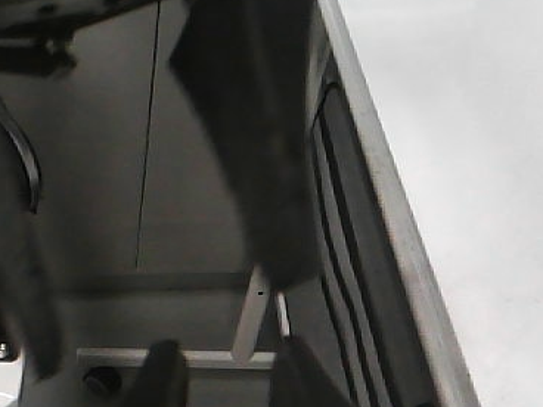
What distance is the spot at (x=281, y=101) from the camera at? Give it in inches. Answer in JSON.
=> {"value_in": 6.0}
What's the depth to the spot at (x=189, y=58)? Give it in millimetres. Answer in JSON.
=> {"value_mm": 178}
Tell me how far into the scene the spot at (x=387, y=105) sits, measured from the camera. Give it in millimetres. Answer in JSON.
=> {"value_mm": 559}
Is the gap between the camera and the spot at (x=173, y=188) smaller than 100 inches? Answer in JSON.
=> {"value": true}
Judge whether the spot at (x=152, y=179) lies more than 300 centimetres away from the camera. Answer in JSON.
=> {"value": false}
